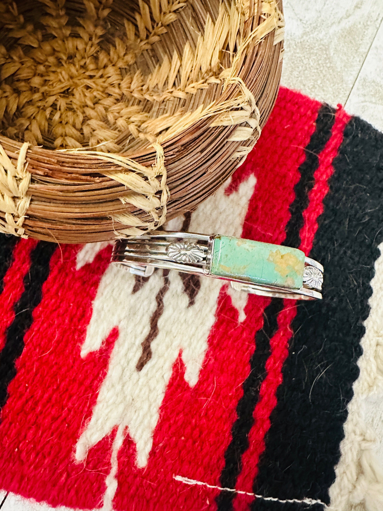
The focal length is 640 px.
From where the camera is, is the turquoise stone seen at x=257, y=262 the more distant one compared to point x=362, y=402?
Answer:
No
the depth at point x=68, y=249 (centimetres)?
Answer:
21.5
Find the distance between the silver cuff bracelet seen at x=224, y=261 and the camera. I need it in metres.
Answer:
0.186
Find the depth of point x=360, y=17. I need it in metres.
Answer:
0.251
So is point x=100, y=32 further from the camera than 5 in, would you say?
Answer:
Yes
